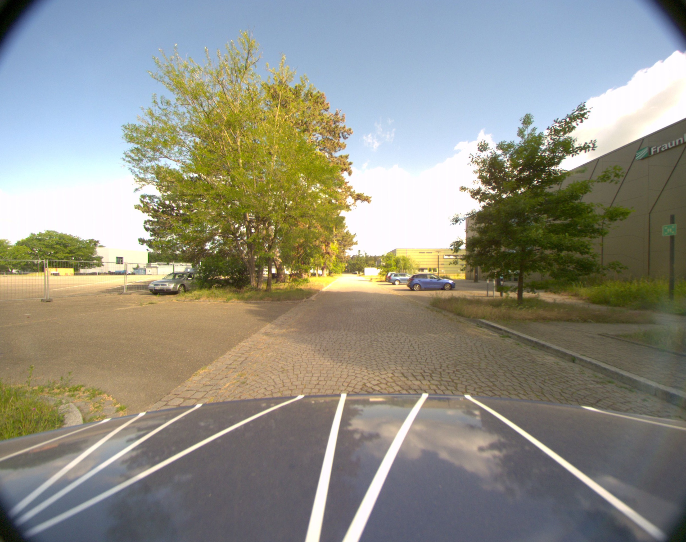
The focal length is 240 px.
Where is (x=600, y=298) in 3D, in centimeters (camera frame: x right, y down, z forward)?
(1235, 119, 1161)

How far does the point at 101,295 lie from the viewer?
1557 cm

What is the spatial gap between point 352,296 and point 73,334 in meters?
12.2

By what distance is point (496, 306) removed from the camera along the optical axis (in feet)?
33.1

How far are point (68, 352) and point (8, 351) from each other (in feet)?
4.13

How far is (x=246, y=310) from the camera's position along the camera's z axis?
10.5m

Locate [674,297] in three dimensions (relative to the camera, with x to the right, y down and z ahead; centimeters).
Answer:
(1364, 97, 995)

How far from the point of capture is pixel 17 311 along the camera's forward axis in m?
9.54

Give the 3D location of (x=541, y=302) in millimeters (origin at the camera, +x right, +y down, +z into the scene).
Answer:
(9281, 1367, 11349)

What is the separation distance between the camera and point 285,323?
8.12 m

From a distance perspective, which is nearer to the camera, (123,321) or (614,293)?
(123,321)

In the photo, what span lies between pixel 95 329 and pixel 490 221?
524 inches

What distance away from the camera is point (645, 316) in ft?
28.8

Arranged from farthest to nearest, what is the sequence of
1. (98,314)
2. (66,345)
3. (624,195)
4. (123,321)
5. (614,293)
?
(624,195), (614,293), (98,314), (123,321), (66,345)

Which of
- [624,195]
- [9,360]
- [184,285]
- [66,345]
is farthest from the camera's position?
[624,195]

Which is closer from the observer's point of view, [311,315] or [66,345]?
[66,345]

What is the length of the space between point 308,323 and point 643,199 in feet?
74.2

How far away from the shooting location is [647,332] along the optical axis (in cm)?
645

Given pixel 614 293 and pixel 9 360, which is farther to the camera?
pixel 614 293

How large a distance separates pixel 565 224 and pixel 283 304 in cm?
1151

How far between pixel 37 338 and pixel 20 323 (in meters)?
3.24

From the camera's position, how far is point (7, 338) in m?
5.94

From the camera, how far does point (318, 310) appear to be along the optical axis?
1053 centimetres
